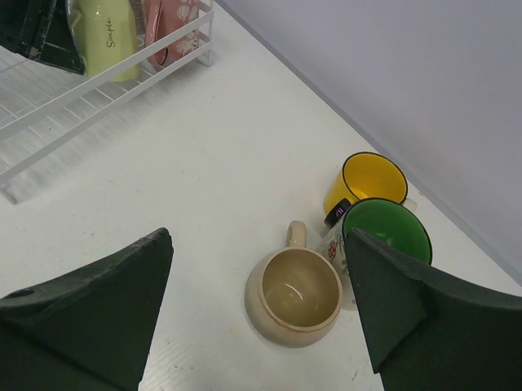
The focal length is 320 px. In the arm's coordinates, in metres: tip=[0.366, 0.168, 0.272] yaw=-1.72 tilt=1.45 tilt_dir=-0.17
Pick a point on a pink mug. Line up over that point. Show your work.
Pink mug: pixel (165, 16)
Where the gripper would land: (226, 331)
Gap right in the picture ≈ -0.120 m
Gap up in the picture ≈ 0.404 m
Picture right, in the arm's axes = (cos(yaw), sin(yaw)) = (cos(-1.72), sin(-1.72)) = (-0.149, -0.989)
Picture up, in the arm's axes = (-sin(yaw), cos(yaw)) = (0.989, -0.149)
Move = gap right × picture right + gap up × picture up = -0.120 × (-0.149, -0.989) + 0.404 × (0.989, -0.149) = (0.417, 0.058) m
New position = tip + move = (0.366, 0.168) + (0.417, 0.058) = (0.783, 0.226) m
Length of the move = √(0.417² + 0.058²) = 0.421 m
Lined up before the move (within 0.02 m)? 0.421 ≥ 0.02, so no
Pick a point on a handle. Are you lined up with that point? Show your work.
Handle: pixel (296, 236)
Where the gripper would land: (226, 331)
Gap right in the picture ≈ 0.069 m
Gap up in the picture ≈ 0.090 m
Picture right, in the arm's axes = (cos(yaw), sin(yaw)) = (cos(-1.72), sin(-1.72)) = (-0.149, -0.989)
Picture up, in the arm's axes = (-sin(yaw), cos(yaw)) = (0.989, -0.149)
Move = gap right × picture right + gap up × picture up = 0.069 × (-0.149, -0.989) + 0.090 × (0.989, -0.149) = (0.079, -0.082) m
New position = tip + move = (0.366, 0.168) + (0.079, -0.082) = (0.445, 0.086) m
Length of the move = √(0.079² + (-0.082)²) = 0.114 m
Lined up (within 0.02 m)? 0.114 ≥ 0.02, so no
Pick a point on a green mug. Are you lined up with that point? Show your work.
Green mug: pixel (381, 217)
Where the gripper would land: (226, 331)
Gap right in the picture ≈ 0.172 m
Gap up in the picture ≈ 0.117 m
Picture right, in the arm's axes = (cos(yaw), sin(yaw)) = (cos(-1.72), sin(-1.72)) = (-0.149, -0.989)
Picture up, in the arm's axes = (-sin(yaw), cos(yaw)) = (0.989, -0.149)
Move = gap right × picture right + gap up × picture up = 0.172 × (-0.149, -0.989) + 0.117 × (0.989, -0.149) = (0.090, -0.188) m
New position = tip + move = (0.366, 0.168) + (0.090, -0.188) = (0.456, -0.020) m
Length of the move = √(0.090² + (-0.188)²) = 0.208 m
Lined up (within 0.02 m)? 0.208 ≥ 0.02, so no
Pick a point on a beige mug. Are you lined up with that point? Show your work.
Beige mug: pixel (294, 288)
Where the gripper would land: (226, 331)
Gap right in the picture ≈ 0.080 m
Gap up in the picture ≈ 0.048 m
Picture right, in the arm's axes = (cos(yaw), sin(yaw)) = (cos(-1.72), sin(-1.72)) = (-0.149, -0.989)
Picture up, in the arm's axes = (-sin(yaw), cos(yaw)) = (0.989, -0.149)
Move = gap right × picture right + gap up × picture up = 0.080 × (-0.149, -0.989) + 0.048 × (0.989, -0.149) = (0.036, -0.086) m
New position = tip + move = (0.366, 0.168) + (0.036, -0.086) = (0.402, 0.082) m
Length of the move = √(0.036² + (-0.086)²) = 0.093 m
Lined up (within 0.02 m)? 0.093 ≥ 0.02, so no
